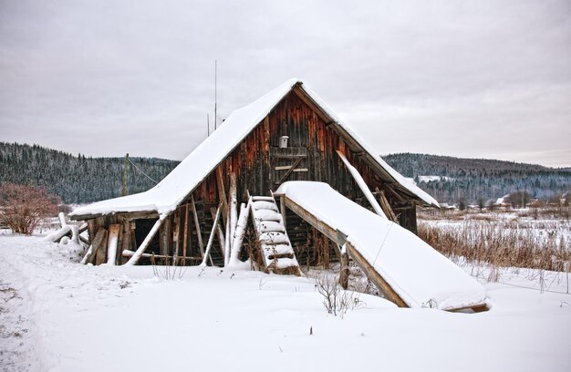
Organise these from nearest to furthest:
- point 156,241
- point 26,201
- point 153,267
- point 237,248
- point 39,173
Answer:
point 153,267, point 237,248, point 156,241, point 26,201, point 39,173

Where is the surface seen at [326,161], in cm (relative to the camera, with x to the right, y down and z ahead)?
(131, -78, 1068)

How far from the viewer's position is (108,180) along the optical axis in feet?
245

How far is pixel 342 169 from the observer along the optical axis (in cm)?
1082

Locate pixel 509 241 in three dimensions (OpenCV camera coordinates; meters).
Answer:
(7.61, 1.87, 11.20)

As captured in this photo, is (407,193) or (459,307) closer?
(459,307)

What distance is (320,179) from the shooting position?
10570mm

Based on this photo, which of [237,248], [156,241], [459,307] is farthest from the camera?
[156,241]

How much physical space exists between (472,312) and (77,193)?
79115 mm

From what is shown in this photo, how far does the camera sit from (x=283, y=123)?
10281 mm

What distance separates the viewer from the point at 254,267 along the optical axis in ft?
26.1

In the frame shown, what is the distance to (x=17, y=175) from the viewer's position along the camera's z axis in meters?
65.7

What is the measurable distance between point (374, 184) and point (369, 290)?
560 cm

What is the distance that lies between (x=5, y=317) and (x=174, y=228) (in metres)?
5.18

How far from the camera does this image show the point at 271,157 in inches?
397

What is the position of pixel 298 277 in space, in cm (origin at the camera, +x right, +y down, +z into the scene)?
(26, 183, 660)

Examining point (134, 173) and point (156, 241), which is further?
point (134, 173)

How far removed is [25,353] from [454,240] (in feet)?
43.1

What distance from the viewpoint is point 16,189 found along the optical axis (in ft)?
62.3

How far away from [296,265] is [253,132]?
14.5ft

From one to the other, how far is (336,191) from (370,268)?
4819mm

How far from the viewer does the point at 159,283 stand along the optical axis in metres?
5.46

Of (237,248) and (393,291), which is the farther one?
(237,248)
